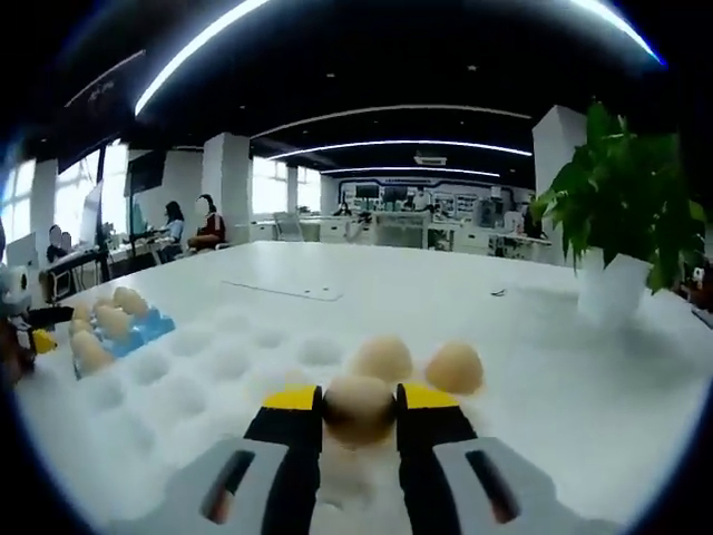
Q1. Between point (533, 127) and point (246, 145), how far is it? [millimeters] Reply in plain English.
A1. About 5364 millimetres, straight-line.

Q2. Figure out the depth difference between point (339, 192) and the closer point (329, 333)
[millimeters] Reply in plain English.
A2. 5850 millimetres, approximately.

Q3. How long would a straight line from point (458, 276) to point (527, 305) be? [millimeters] Reply in plain English.
A3. About 202 millimetres.

Q4. Please report the distance between the lens and point (533, 127). [millimeters] Reply in plain English.
A4. Point (533, 127) sits about 2527 millimetres away.

Q5. Let me know how far beyond point (527, 305) point (458, 276) sits along the viewing direction. [millimeters] Reply in plain English.
A5. Estimated 185 millimetres.

